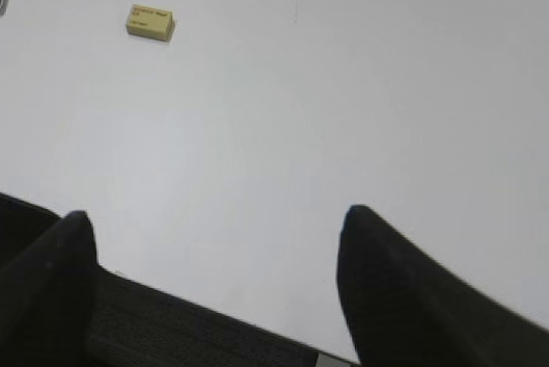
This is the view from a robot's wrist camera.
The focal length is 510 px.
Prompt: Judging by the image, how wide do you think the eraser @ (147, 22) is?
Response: Looks like 2.3 centimeters.

